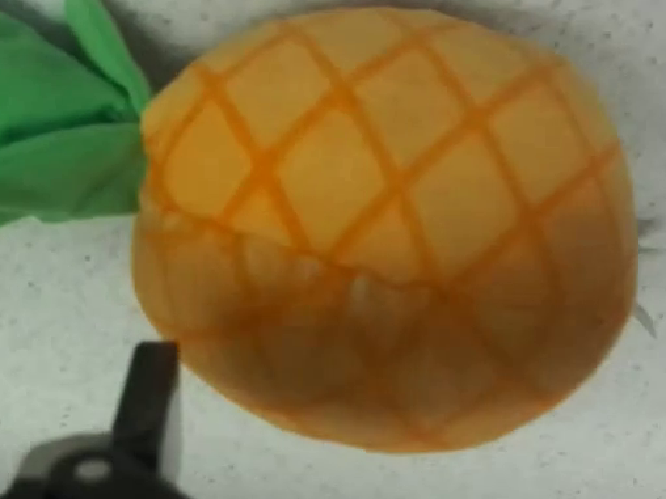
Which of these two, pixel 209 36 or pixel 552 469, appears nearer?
pixel 209 36

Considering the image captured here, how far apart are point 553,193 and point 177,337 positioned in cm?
7.4

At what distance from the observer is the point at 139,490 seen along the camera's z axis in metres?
0.110

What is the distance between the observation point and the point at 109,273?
244 mm

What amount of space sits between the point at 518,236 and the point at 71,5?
0.100 metres

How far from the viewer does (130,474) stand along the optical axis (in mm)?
112

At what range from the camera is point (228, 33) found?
0.205 metres

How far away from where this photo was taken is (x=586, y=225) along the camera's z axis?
0.177 m

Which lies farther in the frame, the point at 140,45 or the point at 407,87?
the point at 140,45

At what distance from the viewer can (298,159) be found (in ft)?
0.557

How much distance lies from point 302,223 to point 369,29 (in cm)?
4.2

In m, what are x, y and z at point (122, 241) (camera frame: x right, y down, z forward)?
(-0.053, -0.002, 0.237)

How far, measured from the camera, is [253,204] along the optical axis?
170 millimetres

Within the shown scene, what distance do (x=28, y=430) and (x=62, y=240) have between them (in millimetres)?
76

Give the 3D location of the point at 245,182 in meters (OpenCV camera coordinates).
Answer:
(-0.016, -0.012, 0.171)

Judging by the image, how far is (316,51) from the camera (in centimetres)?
18.0

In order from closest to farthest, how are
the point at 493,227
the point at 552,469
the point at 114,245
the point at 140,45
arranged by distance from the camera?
the point at 493,227 < the point at 140,45 < the point at 114,245 < the point at 552,469

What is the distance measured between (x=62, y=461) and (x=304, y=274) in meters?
0.065

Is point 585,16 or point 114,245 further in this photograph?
point 114,245

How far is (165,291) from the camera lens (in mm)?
181

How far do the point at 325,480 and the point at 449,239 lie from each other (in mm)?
165

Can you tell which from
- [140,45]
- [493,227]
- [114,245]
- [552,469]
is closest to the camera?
[493,227]

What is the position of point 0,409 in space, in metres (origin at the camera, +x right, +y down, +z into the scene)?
(-0.098, 0.047, 0.275)
